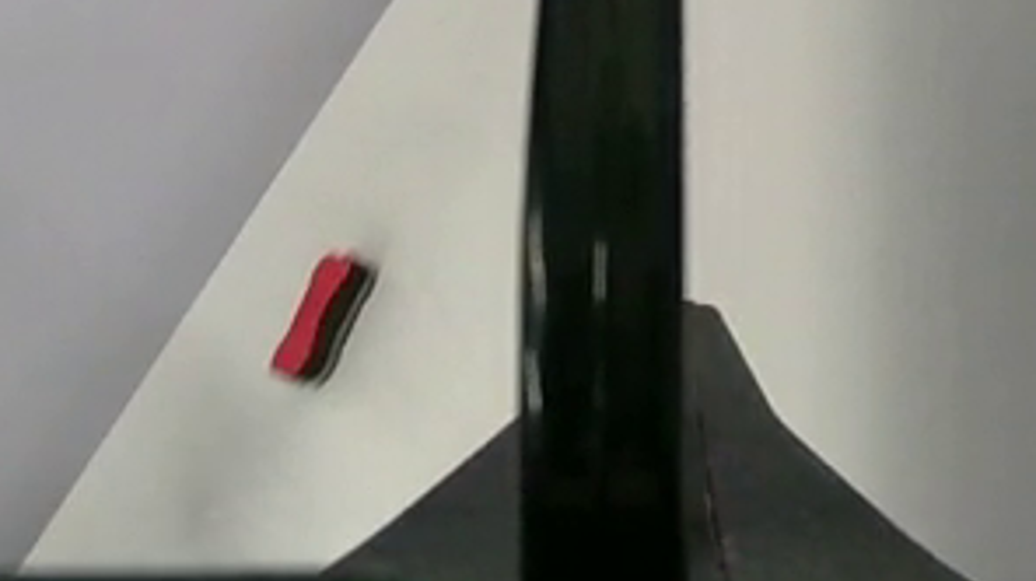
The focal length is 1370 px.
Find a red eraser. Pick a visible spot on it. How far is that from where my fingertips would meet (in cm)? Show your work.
Where the fingertips would meet: pixel (645, 338), depth ≈ 14.9 cm
Red eraser: pixel (341, 281), depth ≈ 72.5 cm
Ahead = object depth − fingertip depth = 72.5 − 14.9 = 57.6 cm
Right of the fingertips ≈ -16.7 cm
Down from the fingertips ≈ 3.8 cm
Straight-line distance = √(ahead² + right² + down²) = √(57.6² + (-16.7)² + 3.8²) = 60.1 cm
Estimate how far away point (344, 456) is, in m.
0.66
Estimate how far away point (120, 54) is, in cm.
91.4
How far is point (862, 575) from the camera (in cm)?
7.8
